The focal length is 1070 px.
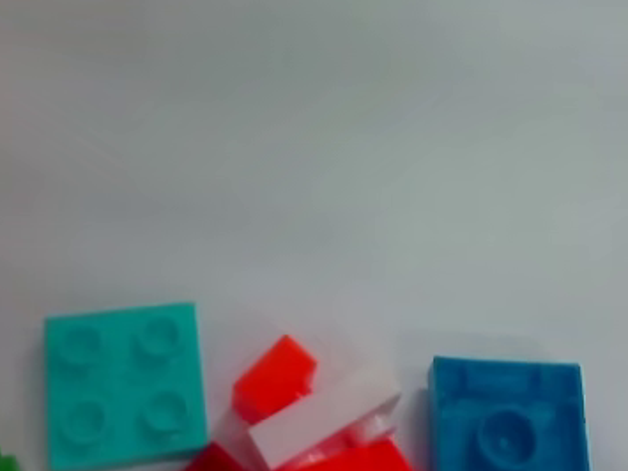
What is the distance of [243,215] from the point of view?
0.25 metres

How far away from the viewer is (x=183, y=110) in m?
0.26

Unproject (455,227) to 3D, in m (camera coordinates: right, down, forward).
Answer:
(0.033, -0.002, 0.250)

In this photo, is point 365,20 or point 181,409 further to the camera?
point 365,20

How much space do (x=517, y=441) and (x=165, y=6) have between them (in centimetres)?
13.5

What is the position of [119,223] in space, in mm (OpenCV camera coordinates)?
(-44, -3, 243)

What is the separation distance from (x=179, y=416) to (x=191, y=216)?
49 mm

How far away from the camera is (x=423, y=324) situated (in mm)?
239

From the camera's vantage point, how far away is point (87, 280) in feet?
0.78

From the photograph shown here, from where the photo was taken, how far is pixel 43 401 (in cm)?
22.6

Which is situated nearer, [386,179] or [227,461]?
[227,461]

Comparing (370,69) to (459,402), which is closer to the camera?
(459,402)

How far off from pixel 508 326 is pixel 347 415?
4.7 cm

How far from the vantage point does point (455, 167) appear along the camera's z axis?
256mm

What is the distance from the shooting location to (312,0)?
273 mm

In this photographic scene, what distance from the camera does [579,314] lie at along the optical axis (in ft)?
0.80

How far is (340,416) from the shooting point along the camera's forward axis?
0.708ft

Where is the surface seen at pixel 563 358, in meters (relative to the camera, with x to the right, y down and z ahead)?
(0.055, 0.027, 0.239)

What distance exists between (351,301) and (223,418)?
3.8 centimetres

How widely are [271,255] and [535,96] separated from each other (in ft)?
0.26
